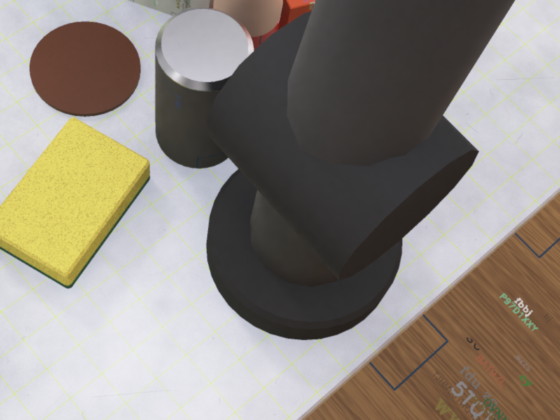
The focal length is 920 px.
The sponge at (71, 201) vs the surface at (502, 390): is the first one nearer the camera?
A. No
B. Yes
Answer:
B.
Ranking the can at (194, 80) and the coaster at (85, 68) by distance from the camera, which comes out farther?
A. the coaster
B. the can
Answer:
A.
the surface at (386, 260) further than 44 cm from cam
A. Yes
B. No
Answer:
A.
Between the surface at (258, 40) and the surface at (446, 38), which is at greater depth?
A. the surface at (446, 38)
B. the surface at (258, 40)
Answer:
B.
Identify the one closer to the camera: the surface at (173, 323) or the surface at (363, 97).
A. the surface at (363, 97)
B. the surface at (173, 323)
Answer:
A.
